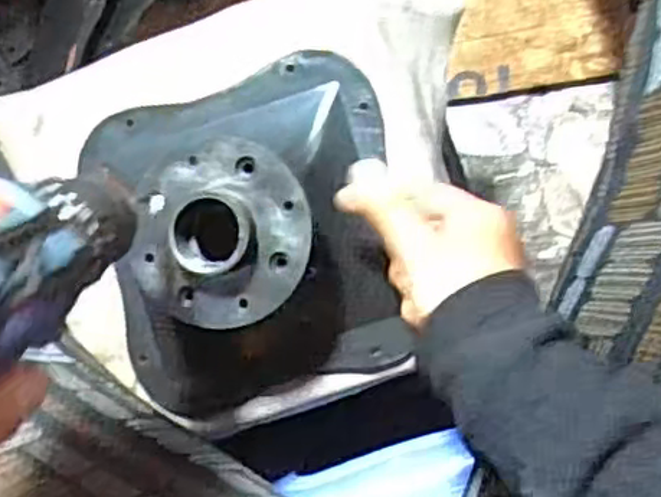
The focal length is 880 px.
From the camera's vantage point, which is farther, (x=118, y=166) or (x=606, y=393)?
(x=118, y=166)

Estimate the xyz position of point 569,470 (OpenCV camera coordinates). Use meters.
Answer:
(0.093, 0.087, 0.339)

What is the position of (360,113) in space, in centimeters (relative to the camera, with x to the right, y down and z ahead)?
(1.8, -7.9, 51.2)

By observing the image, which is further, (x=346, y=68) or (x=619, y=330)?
(x=346, y=68)

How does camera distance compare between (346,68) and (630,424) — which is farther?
(346,68)

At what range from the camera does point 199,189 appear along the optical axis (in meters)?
0.461

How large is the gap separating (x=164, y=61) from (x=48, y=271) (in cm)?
27.6

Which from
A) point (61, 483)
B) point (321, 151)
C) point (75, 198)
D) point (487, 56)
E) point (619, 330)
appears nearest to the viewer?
point (75, 198)

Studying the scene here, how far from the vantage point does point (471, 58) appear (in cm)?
76.2

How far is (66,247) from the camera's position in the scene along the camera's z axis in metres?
0.302

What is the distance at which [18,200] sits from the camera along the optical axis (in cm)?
29.0

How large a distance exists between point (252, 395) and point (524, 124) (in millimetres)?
366

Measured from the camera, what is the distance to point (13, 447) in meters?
0.436

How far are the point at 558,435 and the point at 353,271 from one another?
0.195 metres

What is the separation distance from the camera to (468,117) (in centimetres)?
76.3

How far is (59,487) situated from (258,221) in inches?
6.41

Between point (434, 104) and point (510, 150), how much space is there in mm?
232

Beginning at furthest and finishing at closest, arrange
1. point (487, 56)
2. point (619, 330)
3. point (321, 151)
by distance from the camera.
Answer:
1. point (487, 56)
2. point (321, 151)
3. point (619, 330)

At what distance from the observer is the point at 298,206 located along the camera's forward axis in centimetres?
44.6

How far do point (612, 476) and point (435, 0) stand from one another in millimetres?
322

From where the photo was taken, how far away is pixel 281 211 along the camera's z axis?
44.9 centimetres

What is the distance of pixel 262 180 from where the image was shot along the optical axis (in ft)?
1.489

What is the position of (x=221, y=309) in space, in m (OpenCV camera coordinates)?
(-0.057, 0.031, 0.458)
